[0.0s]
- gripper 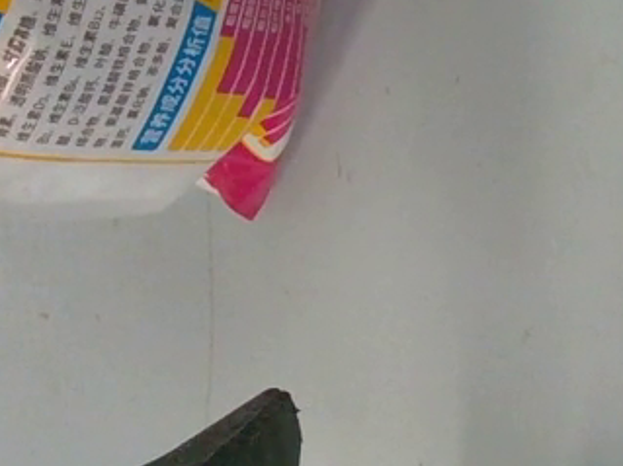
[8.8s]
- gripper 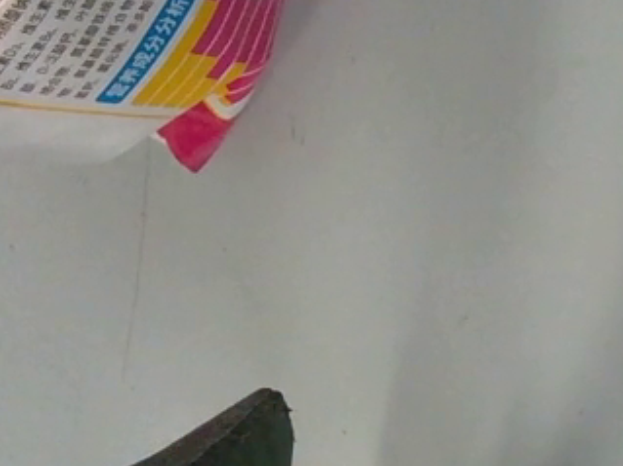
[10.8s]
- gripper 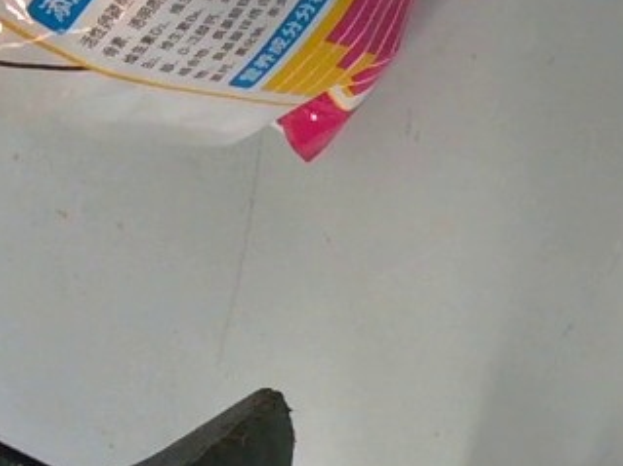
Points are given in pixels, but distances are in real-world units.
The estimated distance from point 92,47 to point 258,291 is 7.5 inches.
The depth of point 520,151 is 12.7 inches.
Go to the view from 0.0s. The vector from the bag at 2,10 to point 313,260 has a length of 7.3 inches.
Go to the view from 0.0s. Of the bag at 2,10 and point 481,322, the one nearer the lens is the bag at 2,10.
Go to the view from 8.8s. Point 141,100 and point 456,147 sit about 4.8 inches from each other.
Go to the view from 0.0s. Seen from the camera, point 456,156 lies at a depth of 13.1 inches.
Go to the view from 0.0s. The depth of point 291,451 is 5.8 inches.
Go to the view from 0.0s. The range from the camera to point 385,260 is 14.0 inches.
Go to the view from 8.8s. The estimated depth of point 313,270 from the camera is 14.4 inches.
